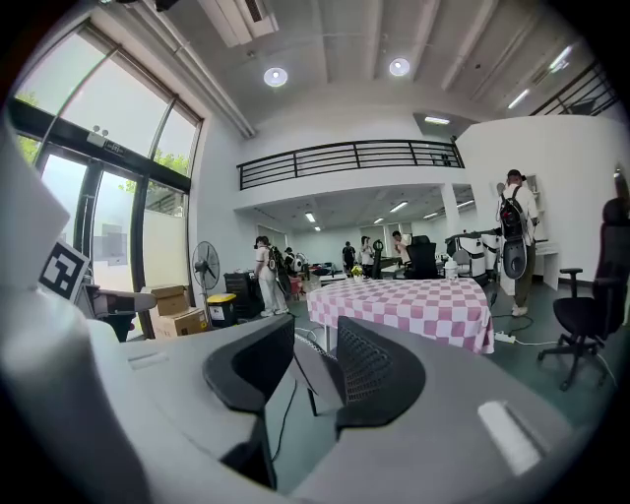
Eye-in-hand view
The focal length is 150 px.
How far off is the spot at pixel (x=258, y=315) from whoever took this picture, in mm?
Estimated at 2583 mm.

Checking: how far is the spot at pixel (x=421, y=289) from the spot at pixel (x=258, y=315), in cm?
approx 269.9 cm

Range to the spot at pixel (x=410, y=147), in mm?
3074 mm.

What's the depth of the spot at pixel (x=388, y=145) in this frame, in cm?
It's roughly 316.8 cm from the lens.

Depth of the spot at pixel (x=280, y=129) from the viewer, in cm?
About 359.1 cm from the camera.

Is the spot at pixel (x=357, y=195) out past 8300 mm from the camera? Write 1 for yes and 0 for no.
0

